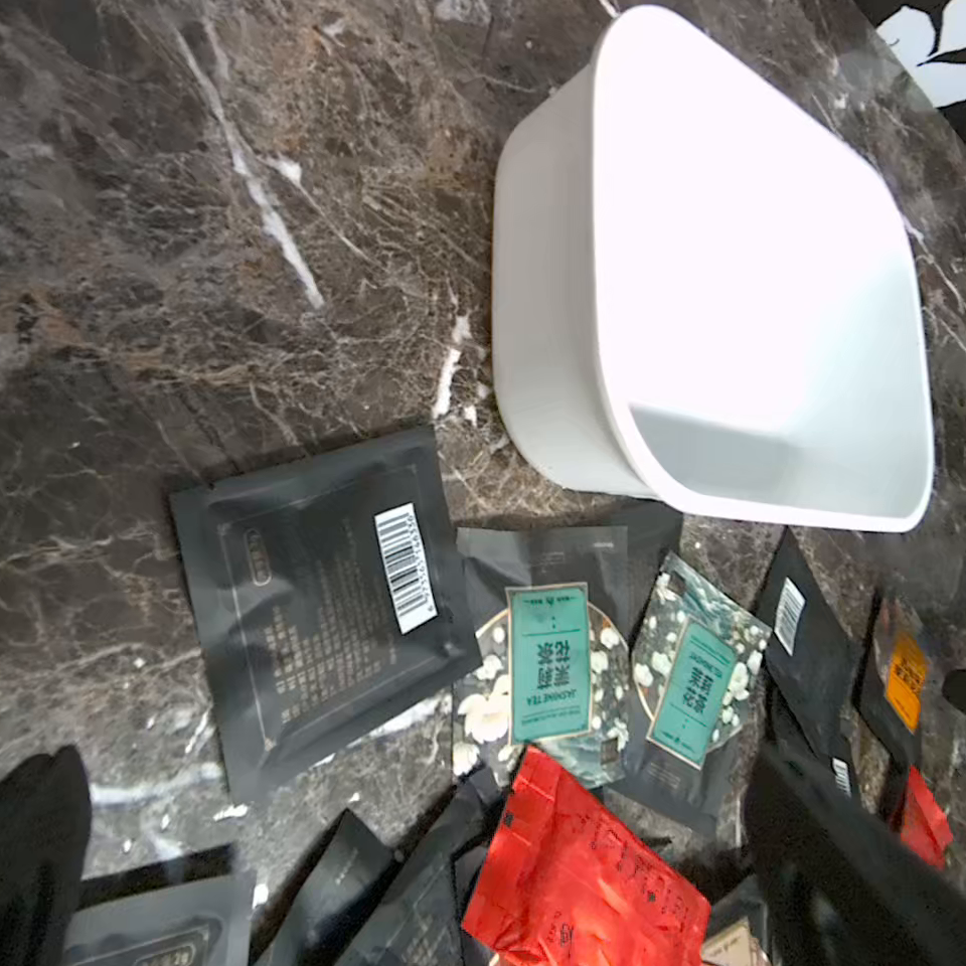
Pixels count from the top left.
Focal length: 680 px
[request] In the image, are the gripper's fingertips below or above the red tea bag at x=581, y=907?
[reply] Above.
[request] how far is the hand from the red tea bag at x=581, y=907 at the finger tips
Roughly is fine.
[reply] 16 cm.
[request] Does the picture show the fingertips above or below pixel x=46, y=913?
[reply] Above.
